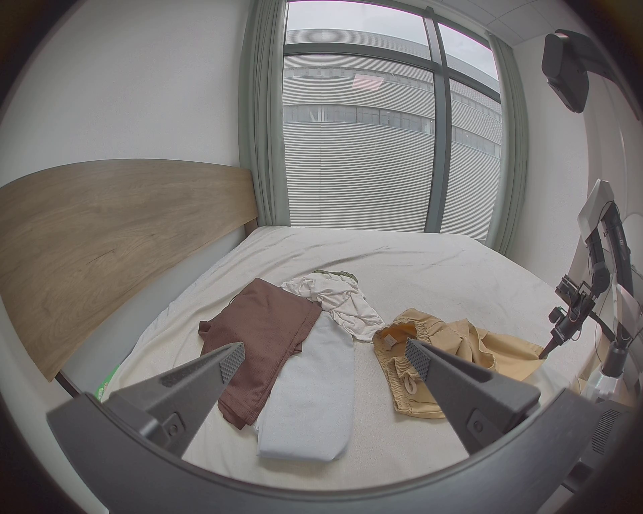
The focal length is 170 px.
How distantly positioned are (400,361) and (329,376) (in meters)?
0.153

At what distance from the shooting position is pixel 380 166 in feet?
4.417

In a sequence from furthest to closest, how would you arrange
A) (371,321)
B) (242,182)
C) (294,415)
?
(242,182)
(371,321)
(294,415)

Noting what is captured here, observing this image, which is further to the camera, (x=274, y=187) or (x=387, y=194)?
(x=387, y=194)

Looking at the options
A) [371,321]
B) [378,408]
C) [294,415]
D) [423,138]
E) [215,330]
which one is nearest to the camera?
[294,415]

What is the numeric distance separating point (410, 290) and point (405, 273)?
133mm

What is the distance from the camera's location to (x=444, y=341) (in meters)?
0.264

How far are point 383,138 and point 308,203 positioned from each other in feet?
2.843

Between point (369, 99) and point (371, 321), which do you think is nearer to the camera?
point (371, 321)

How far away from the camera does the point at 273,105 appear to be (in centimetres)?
99.5

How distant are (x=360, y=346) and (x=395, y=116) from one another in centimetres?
171.7

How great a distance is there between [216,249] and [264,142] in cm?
86.4

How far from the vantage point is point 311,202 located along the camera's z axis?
146.1 centimetres

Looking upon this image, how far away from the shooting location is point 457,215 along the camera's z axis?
54.39 inches

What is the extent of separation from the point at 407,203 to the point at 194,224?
1.614 metres

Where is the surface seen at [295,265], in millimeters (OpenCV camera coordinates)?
(-110, 42, 763)

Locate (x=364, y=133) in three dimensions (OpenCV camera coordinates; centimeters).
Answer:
(37.2, -103.5, 124.3)

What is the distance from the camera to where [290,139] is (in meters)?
1.274

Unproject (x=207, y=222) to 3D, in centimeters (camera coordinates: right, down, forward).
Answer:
(-54.0, -16.4, 72.8)

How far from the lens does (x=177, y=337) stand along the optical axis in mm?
351

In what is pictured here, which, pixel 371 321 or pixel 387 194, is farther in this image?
pixel 387 194

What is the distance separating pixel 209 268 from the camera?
2.566 ft

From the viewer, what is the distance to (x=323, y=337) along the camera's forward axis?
1.284ft
